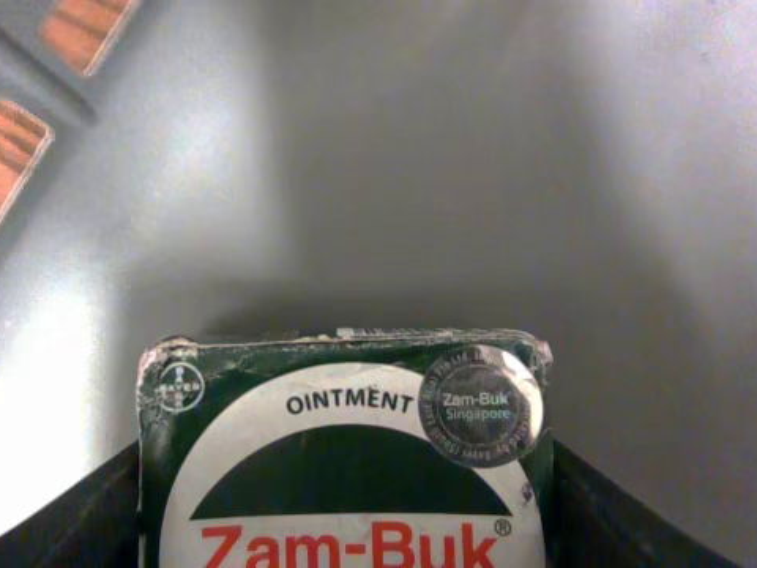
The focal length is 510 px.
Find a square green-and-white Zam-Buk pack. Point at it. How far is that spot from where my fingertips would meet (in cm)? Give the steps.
Where the fingertips would meet: at (330, 466), depth ≈ 9.5 cm
Square green-and-white Zam-Buk pack: at (349, 447), depth ≈ 7.3 cm
Forward = object depth - fingertip depth = 7.3 - 9.5 = -2.2 cm
Right of the fingertips ≈ 0.3 cm
Down from the fingertips ≈ -1.1 cm
Distance = √(forward² + right² + down²) = √((-2.2)² + 0.3² + (-1.1)²) = 2.5 cm
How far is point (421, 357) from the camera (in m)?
0.07
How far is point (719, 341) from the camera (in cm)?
10.2
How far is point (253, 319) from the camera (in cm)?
9.8
